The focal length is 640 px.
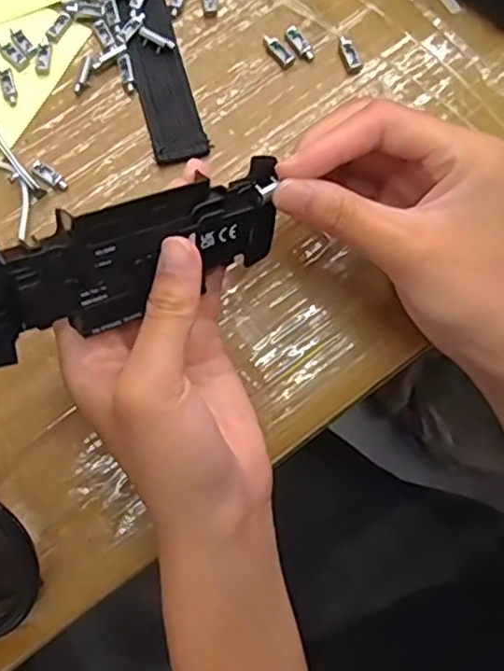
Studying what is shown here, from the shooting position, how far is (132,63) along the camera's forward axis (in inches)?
11.54

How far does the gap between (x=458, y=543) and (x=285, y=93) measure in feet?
1.093

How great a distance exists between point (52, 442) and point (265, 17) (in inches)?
8.87

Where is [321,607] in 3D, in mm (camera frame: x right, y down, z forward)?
(42, 173, 429)

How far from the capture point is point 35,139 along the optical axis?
11.22 inches

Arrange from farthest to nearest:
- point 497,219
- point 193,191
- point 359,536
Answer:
point 359,536 → point 497,219 → point 193,191

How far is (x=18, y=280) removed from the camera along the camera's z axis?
189 mm

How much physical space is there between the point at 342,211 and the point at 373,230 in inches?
0.52

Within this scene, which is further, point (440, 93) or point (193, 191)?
point (440, 93)

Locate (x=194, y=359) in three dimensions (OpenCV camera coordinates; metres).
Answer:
(-0.024, 0.009, 0.254)

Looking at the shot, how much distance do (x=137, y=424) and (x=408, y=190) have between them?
5.58 inches

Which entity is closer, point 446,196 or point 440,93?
point 446,196

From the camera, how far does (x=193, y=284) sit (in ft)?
0.704

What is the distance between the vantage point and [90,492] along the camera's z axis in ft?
0.851

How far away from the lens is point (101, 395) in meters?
0.221

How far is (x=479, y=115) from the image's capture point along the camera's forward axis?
0.308 m

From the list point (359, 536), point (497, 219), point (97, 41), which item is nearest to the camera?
point (497, 219)

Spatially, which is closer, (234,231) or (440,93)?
(234,231)

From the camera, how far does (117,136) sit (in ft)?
0.949

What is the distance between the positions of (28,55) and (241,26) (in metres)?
0.105

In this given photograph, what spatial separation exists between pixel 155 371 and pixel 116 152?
131 mm

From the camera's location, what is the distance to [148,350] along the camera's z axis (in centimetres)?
20.8

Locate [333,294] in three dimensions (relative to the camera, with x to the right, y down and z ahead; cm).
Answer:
(3.4, -1.8, 28.3)
